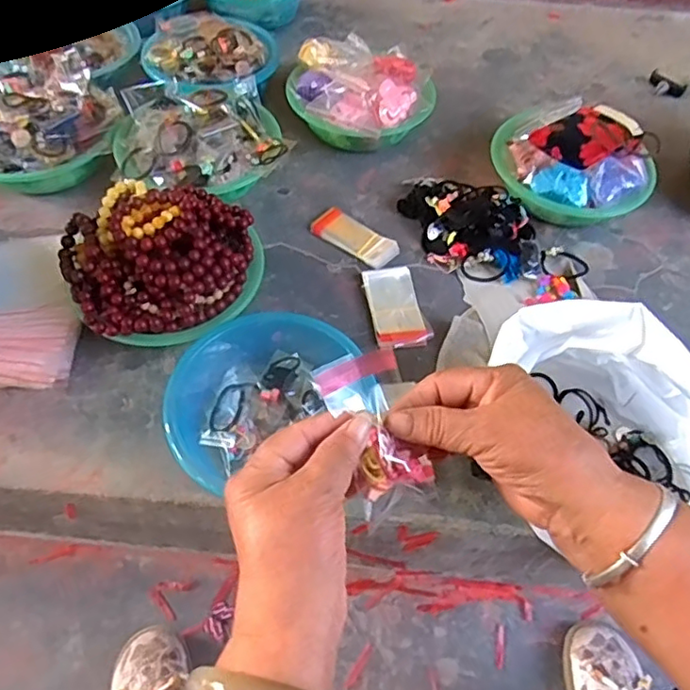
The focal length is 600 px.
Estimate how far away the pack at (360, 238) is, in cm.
87.5
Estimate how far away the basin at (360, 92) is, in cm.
99.1
